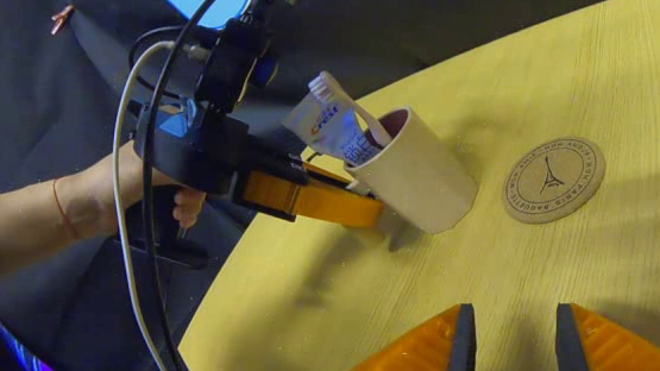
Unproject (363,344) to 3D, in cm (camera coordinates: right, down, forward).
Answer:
(1.6, 15.3, 30.4)

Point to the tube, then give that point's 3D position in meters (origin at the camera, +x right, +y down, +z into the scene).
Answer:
(327, 121), at (-0.003, -0.056, 0.301)

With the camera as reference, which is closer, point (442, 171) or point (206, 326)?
point (442, 171)

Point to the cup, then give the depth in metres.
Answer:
[428, 187], 0.300 metres

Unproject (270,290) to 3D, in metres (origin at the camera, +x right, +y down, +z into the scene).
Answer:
(-0.096, 0.166, 0.530)

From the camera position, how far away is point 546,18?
0.427 meters

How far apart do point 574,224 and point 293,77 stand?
2.286 feet

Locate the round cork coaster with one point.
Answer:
[553, 178]

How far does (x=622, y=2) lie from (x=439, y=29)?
28.3 centimetres

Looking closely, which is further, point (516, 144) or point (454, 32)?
point (454, 32)

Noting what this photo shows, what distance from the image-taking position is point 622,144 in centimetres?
21.6

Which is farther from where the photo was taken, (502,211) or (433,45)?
(433,45)

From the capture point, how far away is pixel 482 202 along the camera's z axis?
0.306 meters

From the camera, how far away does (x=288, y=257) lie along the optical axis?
0.558 metres

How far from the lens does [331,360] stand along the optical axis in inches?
12.70

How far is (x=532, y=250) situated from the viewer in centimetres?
23.0

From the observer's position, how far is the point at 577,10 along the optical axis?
0.388 meters

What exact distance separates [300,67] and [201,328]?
0.622 meters

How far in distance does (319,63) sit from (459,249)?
0.554 m

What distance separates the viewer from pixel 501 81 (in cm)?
42.2
